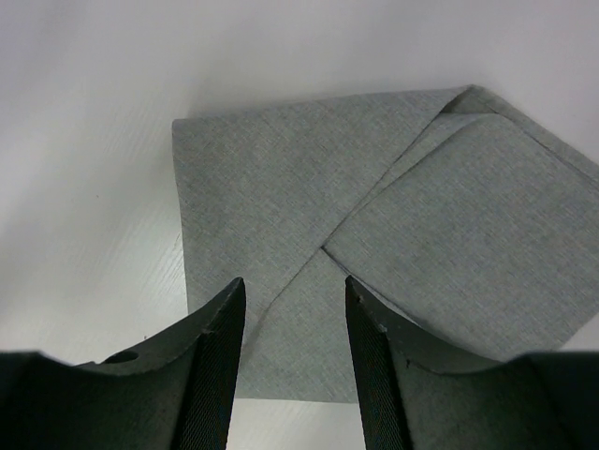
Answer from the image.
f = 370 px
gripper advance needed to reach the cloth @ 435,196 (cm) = 11.7
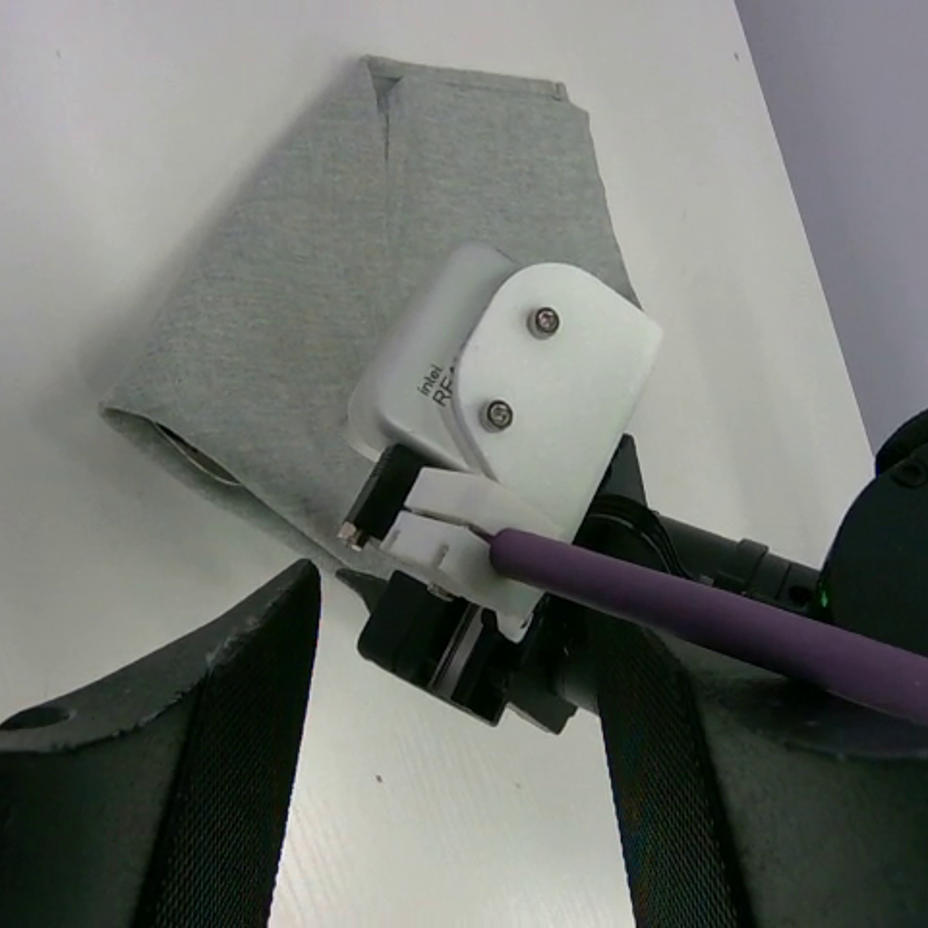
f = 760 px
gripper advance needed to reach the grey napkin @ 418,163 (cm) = 29.7
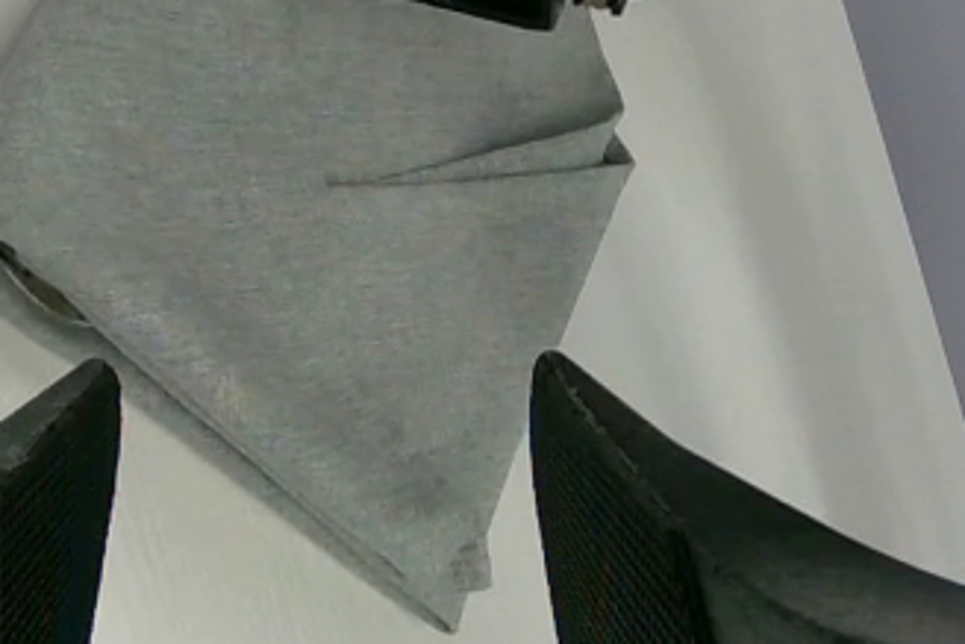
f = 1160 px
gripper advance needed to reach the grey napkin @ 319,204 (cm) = 18.7
